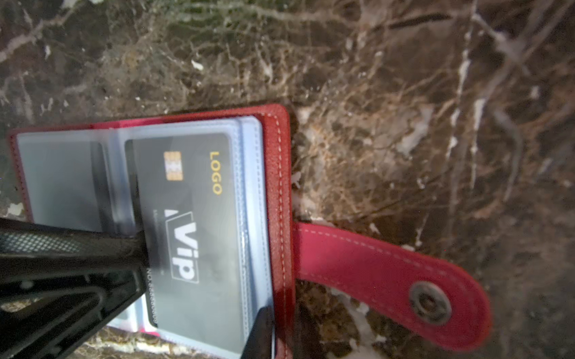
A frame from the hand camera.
Determine the additional camera distance of the point at 95,13 over the point at 340,259. Answer in mm. Just the number.
24

Give me the depth of the point at 519,6. Answer in mm. Just the number.
67

Distance from camera: which is greater, the point at 81,169 or the point at 408,4?
point at 81,169

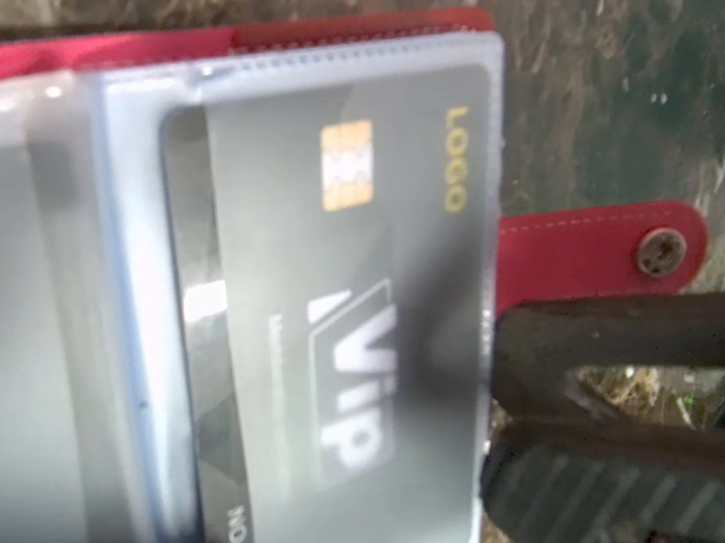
Determine the additional camera distance of the point at 719,101 over the point at 76,368. Answer in mm. Just the number.
190

Give me the depth of the point at 313,230. Answer in mm. Just the number.
86

Distance from camera: which is greater, the point at 664,238 or the point at 114,364?
point at 664,238

